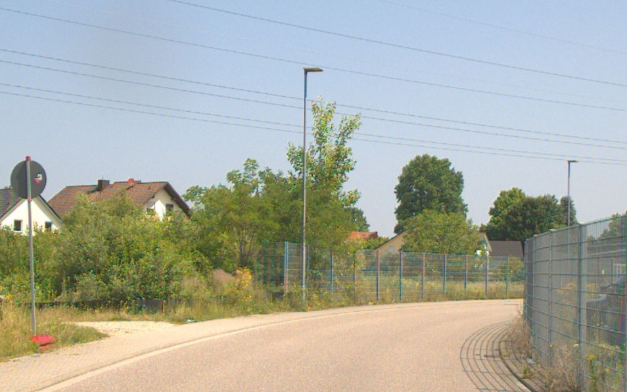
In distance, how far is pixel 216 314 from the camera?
2788 centimetres

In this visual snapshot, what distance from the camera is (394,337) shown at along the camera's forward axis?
22520 mm

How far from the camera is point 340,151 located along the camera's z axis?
3984 centimetres

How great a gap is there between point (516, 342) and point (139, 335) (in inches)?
294

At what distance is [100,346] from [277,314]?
509 inches

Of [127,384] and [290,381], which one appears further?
[290,381]

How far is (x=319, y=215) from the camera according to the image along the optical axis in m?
34.7

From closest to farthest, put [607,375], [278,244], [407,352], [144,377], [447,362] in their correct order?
[607,375] < [144,377] < [447,362] < [407,352] < [278,244]

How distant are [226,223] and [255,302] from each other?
17.6 ft

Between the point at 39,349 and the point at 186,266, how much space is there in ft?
53.6

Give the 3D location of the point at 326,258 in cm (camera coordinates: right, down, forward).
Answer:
(45, 205, 3648)

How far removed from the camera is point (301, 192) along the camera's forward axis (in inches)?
1401

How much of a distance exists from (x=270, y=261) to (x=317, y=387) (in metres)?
22.3

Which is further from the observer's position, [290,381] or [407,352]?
[407,352]

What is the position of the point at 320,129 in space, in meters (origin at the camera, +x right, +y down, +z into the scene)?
(0.25, -2.35, 39.45)

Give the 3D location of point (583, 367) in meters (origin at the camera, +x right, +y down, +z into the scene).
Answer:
(3.46, 2.10, 13.49)

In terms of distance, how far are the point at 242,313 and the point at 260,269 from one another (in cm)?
537

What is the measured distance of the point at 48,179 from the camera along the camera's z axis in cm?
1714

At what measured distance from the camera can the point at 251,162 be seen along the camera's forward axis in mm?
36872

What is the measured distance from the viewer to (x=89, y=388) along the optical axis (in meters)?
12.3

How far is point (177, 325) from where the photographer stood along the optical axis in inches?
941

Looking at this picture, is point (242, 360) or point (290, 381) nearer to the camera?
point (290, 381)

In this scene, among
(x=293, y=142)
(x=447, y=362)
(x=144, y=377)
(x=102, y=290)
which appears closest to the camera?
(x=144, y=377)
